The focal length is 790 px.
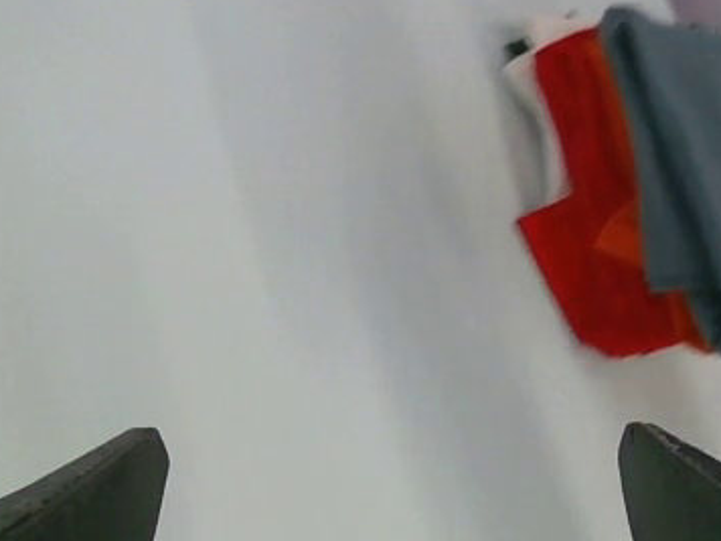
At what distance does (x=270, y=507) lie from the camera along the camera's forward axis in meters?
0.349

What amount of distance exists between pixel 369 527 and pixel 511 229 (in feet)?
0.722

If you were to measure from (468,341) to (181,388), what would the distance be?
174 mm

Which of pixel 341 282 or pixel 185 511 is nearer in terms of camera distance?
pixel 185 511

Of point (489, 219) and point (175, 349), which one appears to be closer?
point (175, 349)

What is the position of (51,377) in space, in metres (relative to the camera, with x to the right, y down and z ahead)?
(-0.123, 0.043, 0.321)

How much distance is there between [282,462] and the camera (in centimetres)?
36.1

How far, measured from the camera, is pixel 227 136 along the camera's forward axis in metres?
0.414

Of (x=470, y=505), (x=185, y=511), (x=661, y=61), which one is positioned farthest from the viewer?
(x=661, y=61)

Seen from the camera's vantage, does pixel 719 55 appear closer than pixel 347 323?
No

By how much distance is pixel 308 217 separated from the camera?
0.423m

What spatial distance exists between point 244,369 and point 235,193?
0.298 ft

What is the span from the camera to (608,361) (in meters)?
0.512

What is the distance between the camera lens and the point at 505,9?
0.592 meters

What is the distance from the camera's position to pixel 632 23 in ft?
1.593

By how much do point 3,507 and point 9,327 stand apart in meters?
0.237

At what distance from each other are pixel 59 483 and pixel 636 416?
461 millimetres

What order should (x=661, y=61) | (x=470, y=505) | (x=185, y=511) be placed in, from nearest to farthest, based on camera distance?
(x=185, y=511), (x=470, y=505), (x=661, y=61)

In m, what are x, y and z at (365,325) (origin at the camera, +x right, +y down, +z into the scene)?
(0.003, 0.028, 0.416)

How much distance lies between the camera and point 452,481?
16.10 inches

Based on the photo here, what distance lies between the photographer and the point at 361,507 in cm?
37.4

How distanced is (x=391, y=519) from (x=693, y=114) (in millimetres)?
300

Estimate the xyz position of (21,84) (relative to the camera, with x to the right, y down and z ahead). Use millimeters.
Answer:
(-149, -82, 366)
